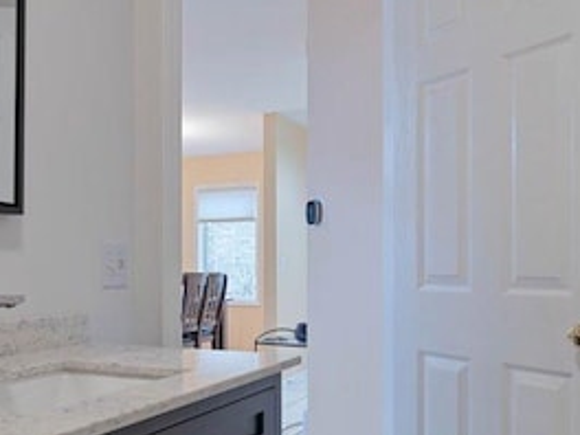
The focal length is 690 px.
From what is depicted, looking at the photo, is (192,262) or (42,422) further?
(192,262)

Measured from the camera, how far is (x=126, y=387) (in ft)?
3.85

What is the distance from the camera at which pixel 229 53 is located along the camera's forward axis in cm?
489

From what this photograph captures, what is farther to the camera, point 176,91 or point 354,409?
point 354,409

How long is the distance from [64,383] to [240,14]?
318 centimetres

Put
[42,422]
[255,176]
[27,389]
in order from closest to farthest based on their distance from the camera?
[42,422], [27,389], [255,176]

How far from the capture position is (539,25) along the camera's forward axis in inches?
70.6

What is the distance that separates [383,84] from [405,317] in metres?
0.76

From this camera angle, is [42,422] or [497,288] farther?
[497,288]

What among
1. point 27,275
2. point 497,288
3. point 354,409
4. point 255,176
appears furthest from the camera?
point 255,176

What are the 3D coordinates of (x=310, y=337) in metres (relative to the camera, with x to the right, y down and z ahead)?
(0.08, 0.53, 3.00)

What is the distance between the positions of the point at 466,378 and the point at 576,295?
1.28ft

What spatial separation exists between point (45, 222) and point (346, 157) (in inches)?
57.2

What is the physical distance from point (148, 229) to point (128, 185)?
129 mm

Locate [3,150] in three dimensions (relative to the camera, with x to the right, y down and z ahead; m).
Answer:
(-0.62, -0.14, 1.46)

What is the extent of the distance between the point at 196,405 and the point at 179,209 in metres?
0.94

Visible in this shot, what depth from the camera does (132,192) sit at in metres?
1.86

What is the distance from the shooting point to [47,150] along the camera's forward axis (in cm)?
160

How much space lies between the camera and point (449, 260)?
1965mm

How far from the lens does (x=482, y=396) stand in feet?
6.04

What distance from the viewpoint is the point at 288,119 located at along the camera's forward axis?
7335 mm

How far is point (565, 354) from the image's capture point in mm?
1662

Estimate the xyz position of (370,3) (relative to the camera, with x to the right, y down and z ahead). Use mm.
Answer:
(275, -765, 2698)
